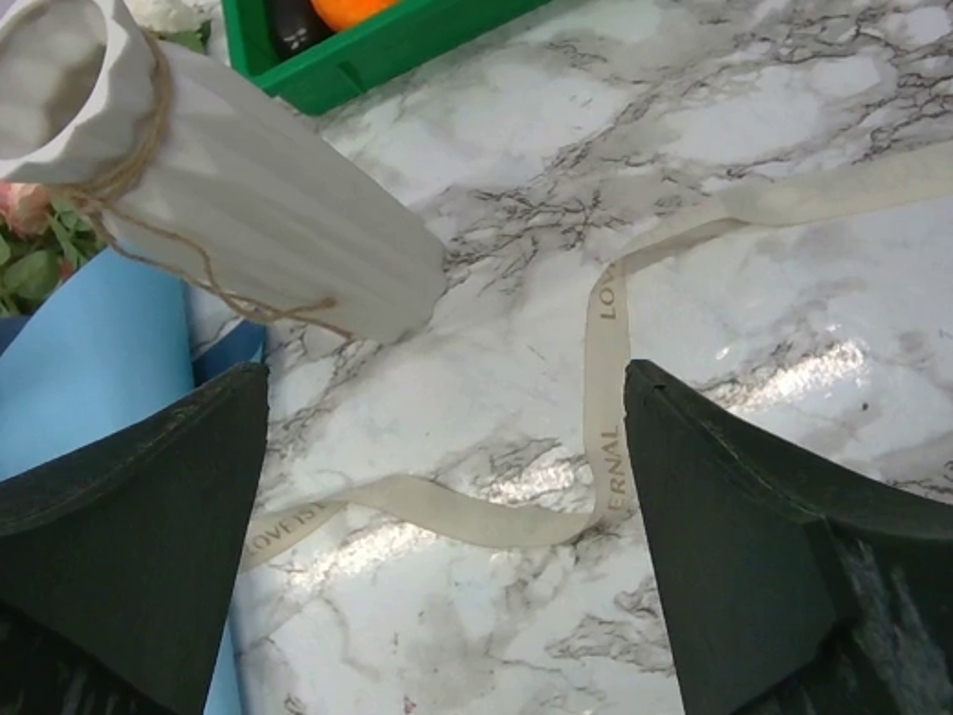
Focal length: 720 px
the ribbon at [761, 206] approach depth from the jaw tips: 18.5 cm
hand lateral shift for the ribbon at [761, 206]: 15.6 cm right
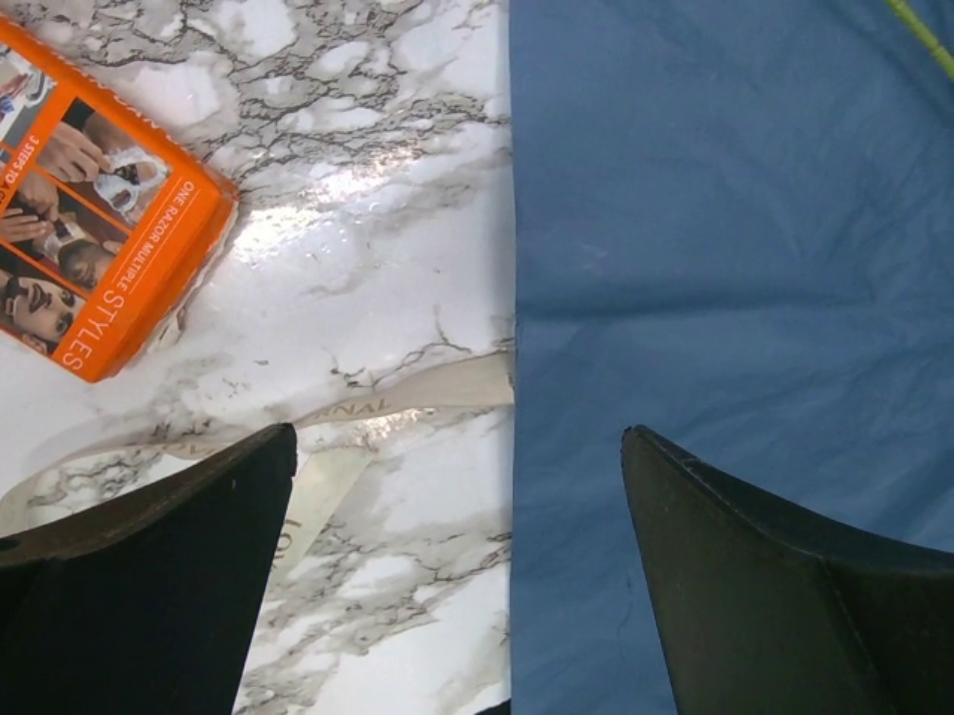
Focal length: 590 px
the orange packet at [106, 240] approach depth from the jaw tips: 9.9 cm
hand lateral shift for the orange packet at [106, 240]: 13.9 cm left
